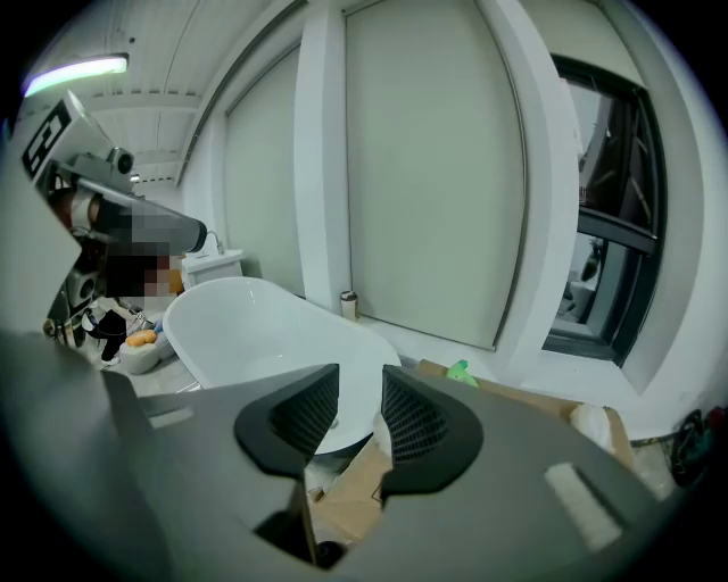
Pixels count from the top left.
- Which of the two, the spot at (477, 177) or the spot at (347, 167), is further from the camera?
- the spot at (347, 167)
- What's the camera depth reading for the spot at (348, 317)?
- 0.926 meters
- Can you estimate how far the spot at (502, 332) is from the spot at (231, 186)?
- 2.628 meters
